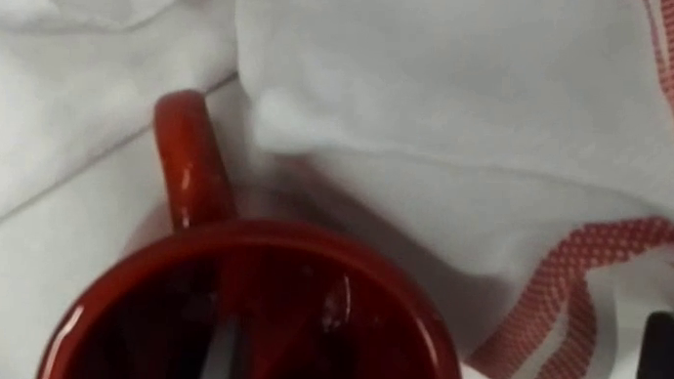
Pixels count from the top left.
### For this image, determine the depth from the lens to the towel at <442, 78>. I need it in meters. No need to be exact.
About 0.11 m.

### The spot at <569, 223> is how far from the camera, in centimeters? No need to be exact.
About 12 cm.

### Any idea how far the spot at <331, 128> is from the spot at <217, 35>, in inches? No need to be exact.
About 4 in.

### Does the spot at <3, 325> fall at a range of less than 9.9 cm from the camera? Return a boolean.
False

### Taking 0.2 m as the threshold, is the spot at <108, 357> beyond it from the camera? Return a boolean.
False

